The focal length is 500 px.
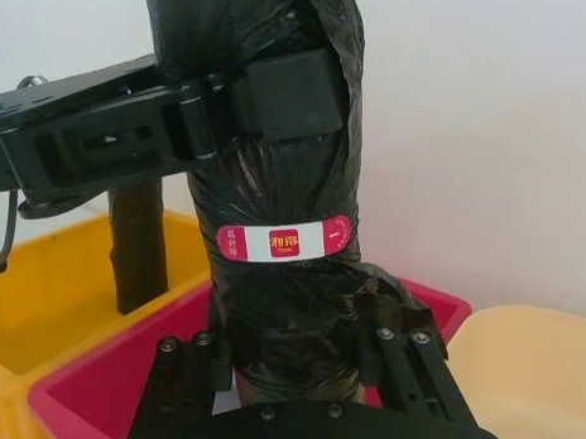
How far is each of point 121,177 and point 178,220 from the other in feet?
1.29

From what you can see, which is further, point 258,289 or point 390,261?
point 390,261

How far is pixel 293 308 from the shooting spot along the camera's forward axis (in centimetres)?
14.3

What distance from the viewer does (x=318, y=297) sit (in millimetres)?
142

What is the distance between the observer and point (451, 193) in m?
0.43

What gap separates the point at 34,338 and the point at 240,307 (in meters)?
0.36

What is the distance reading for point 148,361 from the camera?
340 mm

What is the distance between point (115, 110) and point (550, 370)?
14.09 inches

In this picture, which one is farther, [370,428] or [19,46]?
[19,46]

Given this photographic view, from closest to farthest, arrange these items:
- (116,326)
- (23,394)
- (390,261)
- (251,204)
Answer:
(251,204), (23,394), (116,326), (390,261)

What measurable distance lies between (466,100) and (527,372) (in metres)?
0.21

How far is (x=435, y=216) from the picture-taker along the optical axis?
0.45 meters

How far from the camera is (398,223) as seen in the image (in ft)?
1.54

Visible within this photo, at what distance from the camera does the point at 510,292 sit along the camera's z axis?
434mm

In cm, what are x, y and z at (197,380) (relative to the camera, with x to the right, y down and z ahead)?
(-2.5, 4.2, 13.3)

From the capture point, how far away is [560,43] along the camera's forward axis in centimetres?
36.0

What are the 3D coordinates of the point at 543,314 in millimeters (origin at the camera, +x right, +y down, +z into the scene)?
(173, 66, 357)

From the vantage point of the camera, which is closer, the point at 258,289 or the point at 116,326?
the point at 258,289

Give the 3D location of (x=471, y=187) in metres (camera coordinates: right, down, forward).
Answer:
(0.150, -0.027, 0.425)

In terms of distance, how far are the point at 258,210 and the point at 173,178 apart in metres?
0.50

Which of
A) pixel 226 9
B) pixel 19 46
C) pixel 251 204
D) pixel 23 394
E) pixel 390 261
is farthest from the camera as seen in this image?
pixel 19 46

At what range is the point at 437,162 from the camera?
0.43 meters

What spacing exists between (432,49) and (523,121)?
0.301 feet
